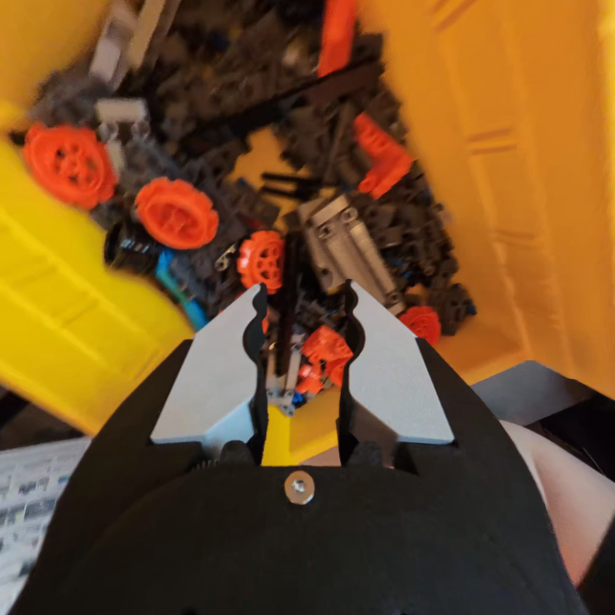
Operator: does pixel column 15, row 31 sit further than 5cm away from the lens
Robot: Yes
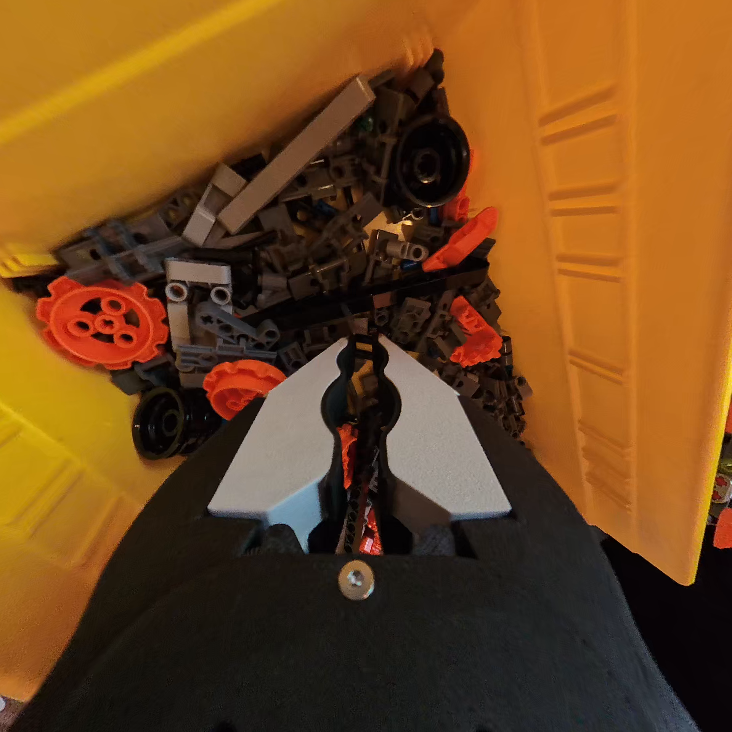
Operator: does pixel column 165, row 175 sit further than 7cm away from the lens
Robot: Yes
